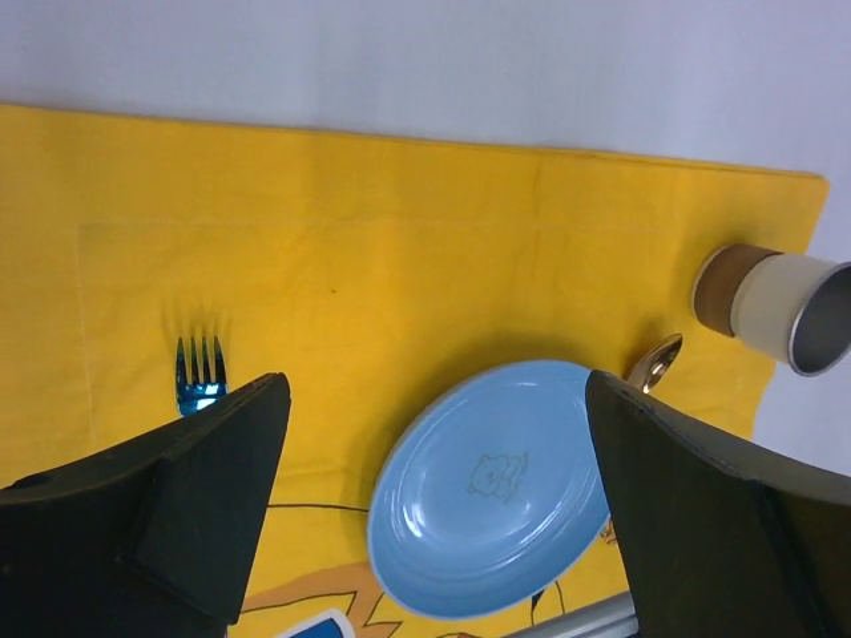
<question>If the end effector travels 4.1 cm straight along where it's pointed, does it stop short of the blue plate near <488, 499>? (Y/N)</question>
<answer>Y</answer>
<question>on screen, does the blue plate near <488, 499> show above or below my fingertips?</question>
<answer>Below</answer>
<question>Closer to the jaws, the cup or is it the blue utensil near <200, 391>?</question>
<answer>The blue utensil</answer>
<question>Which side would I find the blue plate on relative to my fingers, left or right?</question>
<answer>Right</answer>
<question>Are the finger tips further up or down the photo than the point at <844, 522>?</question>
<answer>Up</answer>
